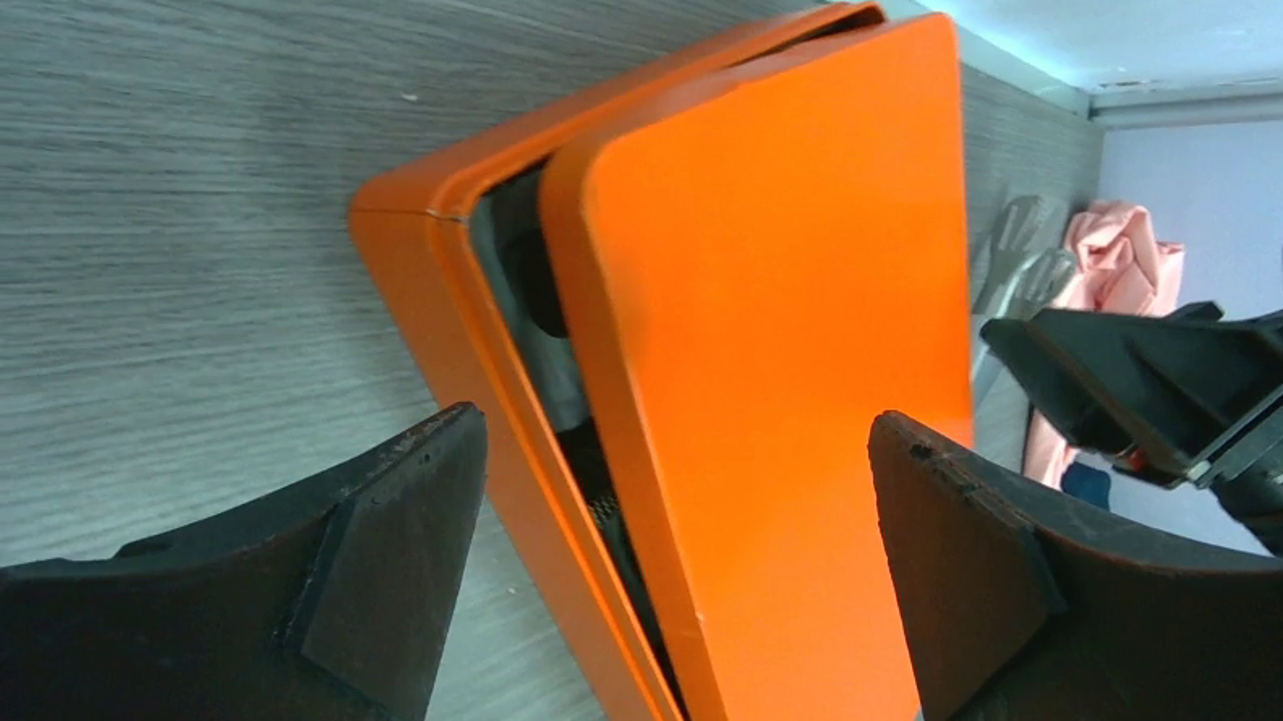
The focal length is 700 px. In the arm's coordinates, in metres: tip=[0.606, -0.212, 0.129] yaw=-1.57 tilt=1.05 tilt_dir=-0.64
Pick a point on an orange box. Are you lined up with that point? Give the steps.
Orange box: at (728, 195)
Going straight down, the gripper lands at: (575, 398)
Gap right in the picture ≈ 0.038 m
Gap up in the picture ≈ 0.051 m
Picture right, in the arm's axes = (cos(yaw), sin(yaw)) = (cos(-1.57), sin(-1.57)) = (0.001, -1.000)
Picture up, in the arm's axes = (-sin(yaw), cos(yaw)) = (1.000, 0.001)
Move = gap right × picture right + gap up × picture up = 0.038 × (0.001, -1.000) + 0.051 × (1.000, 0.001) = (0.051, -0.038) m
New position = tip + move = (0.606, -0.212) + (0.051, -0.038) = (0.657, -0.250) m
Length of the move = √(0.051² + (-0.038)²) = 0.064 m
Lined up (within 0.02 m)? 0.064 ≥ 0.02, so no
